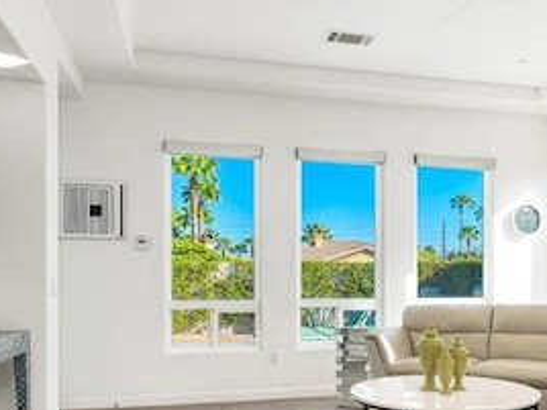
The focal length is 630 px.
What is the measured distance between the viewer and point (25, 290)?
4.15 metres

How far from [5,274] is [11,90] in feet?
3.71

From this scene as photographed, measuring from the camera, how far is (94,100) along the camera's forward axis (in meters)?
5.78

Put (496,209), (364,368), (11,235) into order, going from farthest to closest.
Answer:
(496,209) → (364,368) → (11,235)

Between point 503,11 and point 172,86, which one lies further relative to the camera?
point 172,86

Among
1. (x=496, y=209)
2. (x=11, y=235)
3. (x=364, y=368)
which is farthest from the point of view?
(x=496, y=209)

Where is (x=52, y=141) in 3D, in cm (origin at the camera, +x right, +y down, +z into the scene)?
(-144, -39, 448)

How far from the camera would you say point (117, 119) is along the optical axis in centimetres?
579

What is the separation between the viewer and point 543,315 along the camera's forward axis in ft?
16.1

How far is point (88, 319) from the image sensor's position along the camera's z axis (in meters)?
5.57

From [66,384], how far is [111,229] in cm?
138

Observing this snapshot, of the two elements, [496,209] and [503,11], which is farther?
[496,209]

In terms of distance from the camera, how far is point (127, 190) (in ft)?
18.8

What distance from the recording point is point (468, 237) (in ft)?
20.6

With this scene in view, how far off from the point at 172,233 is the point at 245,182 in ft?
2.68

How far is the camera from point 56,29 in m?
4.54

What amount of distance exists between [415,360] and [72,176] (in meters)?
3.28

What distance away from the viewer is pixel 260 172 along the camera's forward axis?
5953mm

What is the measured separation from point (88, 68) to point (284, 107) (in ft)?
5.53

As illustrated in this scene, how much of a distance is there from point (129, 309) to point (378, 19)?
10.3ft

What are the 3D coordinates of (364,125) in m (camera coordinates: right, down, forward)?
(0.89, -0.75, 6.14)

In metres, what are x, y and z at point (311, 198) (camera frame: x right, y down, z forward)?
(0.38, -0.04, 6.08)

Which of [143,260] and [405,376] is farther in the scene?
[143,260]
